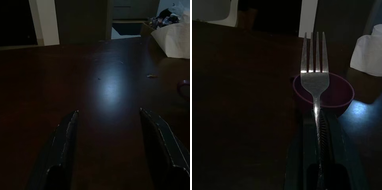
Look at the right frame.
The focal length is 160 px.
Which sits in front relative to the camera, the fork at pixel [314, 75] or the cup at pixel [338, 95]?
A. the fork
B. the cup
A.
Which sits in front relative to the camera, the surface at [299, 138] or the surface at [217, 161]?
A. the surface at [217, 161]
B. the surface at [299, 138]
B.
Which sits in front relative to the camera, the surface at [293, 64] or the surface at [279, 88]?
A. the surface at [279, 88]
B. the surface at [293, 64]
A.
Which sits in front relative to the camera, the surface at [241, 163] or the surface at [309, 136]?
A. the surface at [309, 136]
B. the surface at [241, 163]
A.
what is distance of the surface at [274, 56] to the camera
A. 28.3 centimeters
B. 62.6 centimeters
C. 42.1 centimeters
C.
